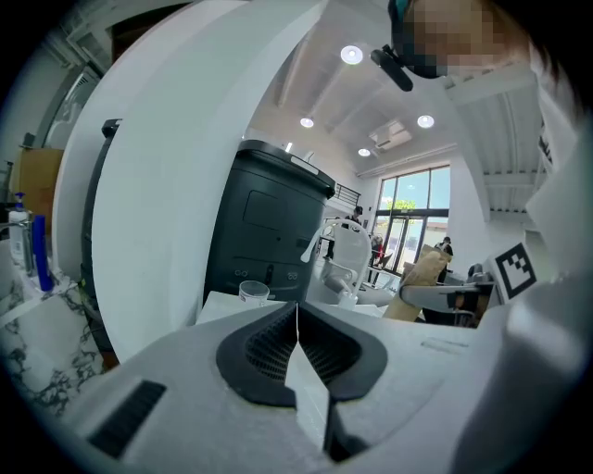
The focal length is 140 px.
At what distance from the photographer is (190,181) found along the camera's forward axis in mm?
188

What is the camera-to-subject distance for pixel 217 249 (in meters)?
0.459

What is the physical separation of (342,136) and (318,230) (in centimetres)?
662.9

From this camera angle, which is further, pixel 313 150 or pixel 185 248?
pixel 313 150

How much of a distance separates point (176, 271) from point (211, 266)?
0.901ft

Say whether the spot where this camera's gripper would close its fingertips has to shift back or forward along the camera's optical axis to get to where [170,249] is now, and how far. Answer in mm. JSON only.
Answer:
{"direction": "forward", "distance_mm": 66}

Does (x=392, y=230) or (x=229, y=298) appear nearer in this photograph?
(x=229, y=298)

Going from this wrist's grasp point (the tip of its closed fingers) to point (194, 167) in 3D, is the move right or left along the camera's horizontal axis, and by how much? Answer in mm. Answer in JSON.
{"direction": "left", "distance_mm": 174}

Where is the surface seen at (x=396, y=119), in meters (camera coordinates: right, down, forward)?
(3.281, -3.806, 3.287)

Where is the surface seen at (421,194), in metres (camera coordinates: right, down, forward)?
(4.772, -1.515, 4.264)

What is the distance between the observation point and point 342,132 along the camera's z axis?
5.017 m

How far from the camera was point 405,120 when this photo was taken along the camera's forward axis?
10.297 ft

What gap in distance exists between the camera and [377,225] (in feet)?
19.563

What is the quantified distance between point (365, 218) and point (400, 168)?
2.771 m

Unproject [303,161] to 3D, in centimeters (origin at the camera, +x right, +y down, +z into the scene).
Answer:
(2.3, -27.6, 49.7)

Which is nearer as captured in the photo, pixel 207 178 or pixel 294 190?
pixel 207 178

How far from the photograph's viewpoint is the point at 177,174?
159 mm

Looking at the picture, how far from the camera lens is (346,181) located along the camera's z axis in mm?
6342

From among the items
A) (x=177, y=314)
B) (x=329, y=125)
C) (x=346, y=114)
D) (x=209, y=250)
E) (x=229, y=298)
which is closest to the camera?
(x=177, y=314)

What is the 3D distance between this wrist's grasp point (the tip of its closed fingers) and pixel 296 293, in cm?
60.2

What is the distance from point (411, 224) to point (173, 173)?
6383 mm

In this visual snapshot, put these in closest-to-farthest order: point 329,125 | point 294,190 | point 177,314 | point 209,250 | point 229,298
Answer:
point 177,314, point 229,298, point 209,250, point 294,190, point 329,125

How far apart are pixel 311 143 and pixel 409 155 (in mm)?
3917

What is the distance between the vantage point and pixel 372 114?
365.6cm

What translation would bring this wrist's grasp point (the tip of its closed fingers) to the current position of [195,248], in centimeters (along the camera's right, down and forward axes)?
(-24.8, -1.9, 18.0)

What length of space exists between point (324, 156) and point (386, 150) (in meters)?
2.770

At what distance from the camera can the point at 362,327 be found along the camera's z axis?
65 millimetres
